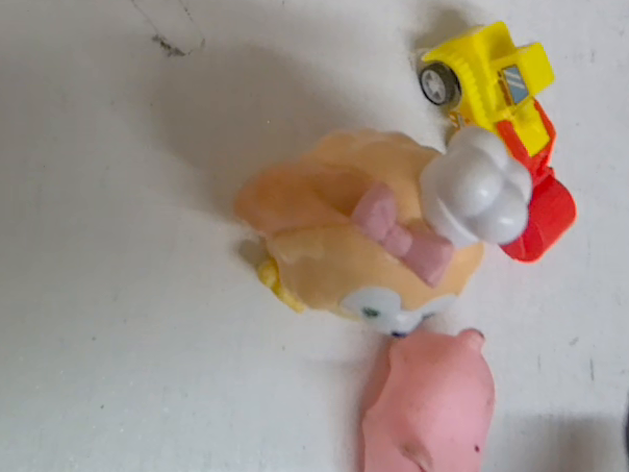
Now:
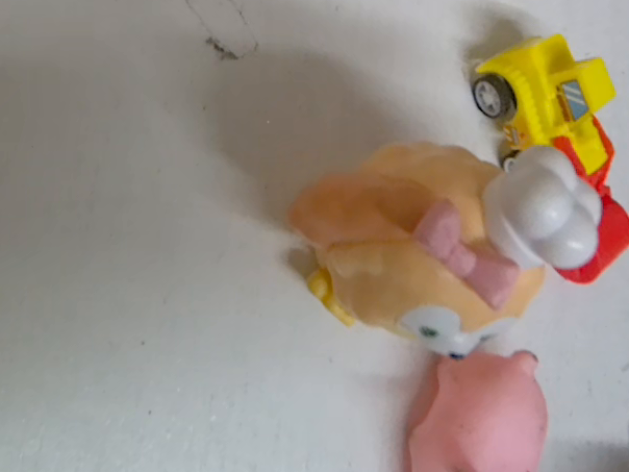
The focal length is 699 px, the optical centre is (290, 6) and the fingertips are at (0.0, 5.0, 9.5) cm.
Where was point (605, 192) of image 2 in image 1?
[547, 172]
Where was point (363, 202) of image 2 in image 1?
[303, 189]
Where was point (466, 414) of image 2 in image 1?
[415, 392]
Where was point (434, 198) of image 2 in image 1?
[371, 182]
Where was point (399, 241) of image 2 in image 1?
[338, 225]
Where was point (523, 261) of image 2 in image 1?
[457, 238]
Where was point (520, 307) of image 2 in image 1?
[458, 285]
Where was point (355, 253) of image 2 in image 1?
[298, 239]
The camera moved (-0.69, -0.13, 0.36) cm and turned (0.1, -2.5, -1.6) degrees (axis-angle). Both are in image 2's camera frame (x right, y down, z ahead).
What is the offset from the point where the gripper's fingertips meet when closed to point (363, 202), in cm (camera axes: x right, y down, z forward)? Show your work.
Match in image 1: (303, 189)
Lens distortion: small
Corrected for the turn = (303, 189) rotated by (-0.1, 2.5, 1.6) degrees = (328, 191)
Disparity in x = 328 - 363 = -35 px
Pixels from centre = 328 - 290 = 38 px
Depth = (focal length × move right - pixels from centre × move ahead) / disparity = (699 × (-0.69) - 38 × 0.36) / (-35) = (-482.31 - 13.68) / (-35) = -495.99 / (-35) = 14.2 cm
Right of the camera ≈ 1.5 cm
Down from the camera ≈ 3.7 cm
From the fingertips = (right, down, depth) - fingertips = (1.5, 3.7, 14.2) - (0.0, 5.0, 9.5) = (1.5, -1.3, 4.7) cm
Is that point where the fingertips would close? no
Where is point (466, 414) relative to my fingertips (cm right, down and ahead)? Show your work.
Match in image 1: (415, 392)
Lens distortion: small
Corrected for the turn = (415, 392) rotated by (-0.1, 2.5, 1.6) degrees = (436, 401)
Disparity in x = 436 - 466 = -30 px
Pixels from centre = 436 - 290 = 146 px
Depth = (focal length × move right - pixels from centre × move ahead) / disparity = (699 × (-0.69) - 146 × 0.36) / (-30) = (-482.31 - 52.56) / (-30) = -534.87 / (-30) = 17.8 cm
Right of the camera ≈ 4.5 cm
Down from the camera ≈ 9.7 cm
From the fingertips = (right, down, depth) - fingertips = (4.5, 9.7, 17.8) - (0.0, 5.0, 9.5) = (4.5, 4.7, 8.3) cm
Is that point where the fingertips would close? no
